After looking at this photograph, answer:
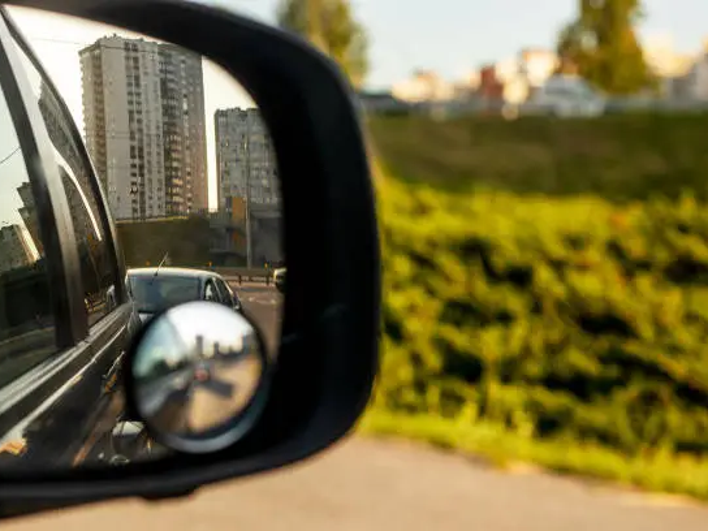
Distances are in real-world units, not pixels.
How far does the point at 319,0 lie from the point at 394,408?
7203 mm

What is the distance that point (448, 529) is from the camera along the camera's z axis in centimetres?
521

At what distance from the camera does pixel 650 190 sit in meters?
8.93

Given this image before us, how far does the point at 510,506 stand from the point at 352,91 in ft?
13.7

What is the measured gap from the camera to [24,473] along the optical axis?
4.24 feet

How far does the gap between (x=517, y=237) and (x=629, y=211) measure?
2.49ft

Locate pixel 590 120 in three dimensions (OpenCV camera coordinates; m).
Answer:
(2.31, -1.42, 10.58)

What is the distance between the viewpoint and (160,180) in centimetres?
149

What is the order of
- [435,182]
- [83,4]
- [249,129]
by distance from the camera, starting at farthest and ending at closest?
[435,182]
[249,129]
[83,4]

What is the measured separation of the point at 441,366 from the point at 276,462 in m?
5.79

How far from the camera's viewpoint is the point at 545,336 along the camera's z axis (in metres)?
6.78

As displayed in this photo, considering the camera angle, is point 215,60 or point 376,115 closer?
point 215,60

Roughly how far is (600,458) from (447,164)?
5431 mm

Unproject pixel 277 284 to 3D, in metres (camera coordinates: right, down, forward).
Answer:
(-0.12, 0.03, 1.66)

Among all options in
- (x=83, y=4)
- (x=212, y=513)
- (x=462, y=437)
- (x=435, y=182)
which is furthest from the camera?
(x=435, y=182)

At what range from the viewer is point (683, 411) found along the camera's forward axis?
20.6 ft

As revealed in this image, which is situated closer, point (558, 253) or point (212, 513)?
point (212, 513)

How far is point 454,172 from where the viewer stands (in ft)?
36.1

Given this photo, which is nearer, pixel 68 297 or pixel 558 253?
pixel 68 297

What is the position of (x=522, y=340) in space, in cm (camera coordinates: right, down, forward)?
(108, 48, 690)

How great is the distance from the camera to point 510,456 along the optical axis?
6326mm

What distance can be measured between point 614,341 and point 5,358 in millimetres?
5517

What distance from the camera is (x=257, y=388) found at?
1580mm
